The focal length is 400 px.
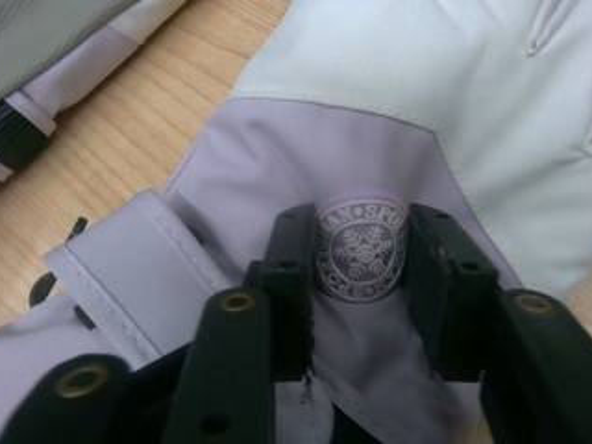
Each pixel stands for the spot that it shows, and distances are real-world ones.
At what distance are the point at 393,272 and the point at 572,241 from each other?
63 millimetres

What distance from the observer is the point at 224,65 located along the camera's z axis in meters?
0.153

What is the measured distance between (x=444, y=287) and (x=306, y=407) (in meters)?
0.037

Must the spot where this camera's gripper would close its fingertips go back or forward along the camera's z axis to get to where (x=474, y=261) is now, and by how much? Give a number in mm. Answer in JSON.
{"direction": "back", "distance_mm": 38}

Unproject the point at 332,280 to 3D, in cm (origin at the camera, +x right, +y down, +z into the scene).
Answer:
(0.9, 1.4, 9.5)

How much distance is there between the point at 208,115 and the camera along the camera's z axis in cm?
14.6

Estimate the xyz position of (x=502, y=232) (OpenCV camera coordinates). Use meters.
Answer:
(0.061, 0.003, 0.115)

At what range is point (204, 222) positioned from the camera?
11.9cm

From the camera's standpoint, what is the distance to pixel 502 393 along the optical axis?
6.5 cm

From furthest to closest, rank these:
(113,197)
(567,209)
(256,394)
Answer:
(113,197), (567,209), (256,394)

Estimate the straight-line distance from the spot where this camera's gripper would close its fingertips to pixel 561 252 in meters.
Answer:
0.063

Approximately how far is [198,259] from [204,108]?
79 millimetres

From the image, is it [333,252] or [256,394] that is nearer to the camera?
[256,394]

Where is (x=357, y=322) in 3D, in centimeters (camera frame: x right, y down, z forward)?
(1.5, 2.4, 9.3)

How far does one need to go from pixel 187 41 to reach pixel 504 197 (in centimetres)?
12.9

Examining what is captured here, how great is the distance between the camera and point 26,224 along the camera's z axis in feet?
0.454

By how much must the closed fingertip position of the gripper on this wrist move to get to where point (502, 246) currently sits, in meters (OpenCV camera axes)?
(0.044, 0.001, 0.002)

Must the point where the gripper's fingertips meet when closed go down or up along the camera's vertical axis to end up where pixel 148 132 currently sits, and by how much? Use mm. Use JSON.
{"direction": "up", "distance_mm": 38}

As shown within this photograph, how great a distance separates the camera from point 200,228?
0.117 m

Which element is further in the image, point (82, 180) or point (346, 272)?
point (82, 180)

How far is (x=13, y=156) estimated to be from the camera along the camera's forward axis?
0.444 feet

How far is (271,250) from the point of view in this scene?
8.1cm

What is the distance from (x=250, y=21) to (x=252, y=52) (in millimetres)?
16

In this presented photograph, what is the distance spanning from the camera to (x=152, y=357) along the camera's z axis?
0.081 m

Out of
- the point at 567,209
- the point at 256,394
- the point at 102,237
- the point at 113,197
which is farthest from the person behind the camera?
the point at 113,197

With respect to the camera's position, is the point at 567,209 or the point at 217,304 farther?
the point at 567,209

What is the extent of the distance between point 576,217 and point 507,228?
0.068 feet
